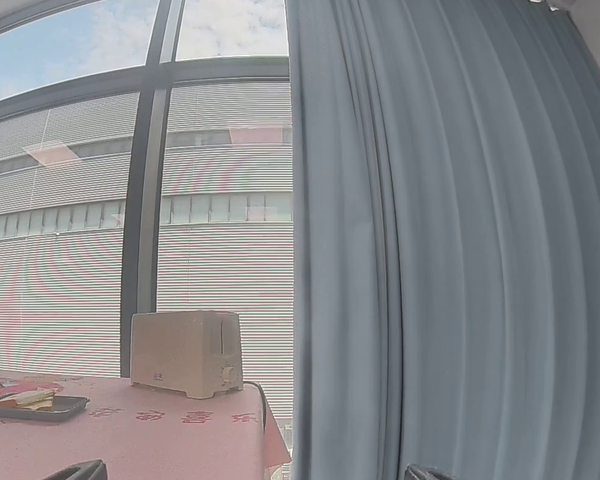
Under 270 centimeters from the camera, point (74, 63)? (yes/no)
yes
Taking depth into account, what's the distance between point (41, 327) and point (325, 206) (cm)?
116.3 centimeters
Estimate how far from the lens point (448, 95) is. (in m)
1.190 meters
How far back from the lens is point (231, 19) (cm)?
142.7 centimeters
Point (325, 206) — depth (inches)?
37.3 inches
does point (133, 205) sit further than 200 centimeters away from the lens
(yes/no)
no
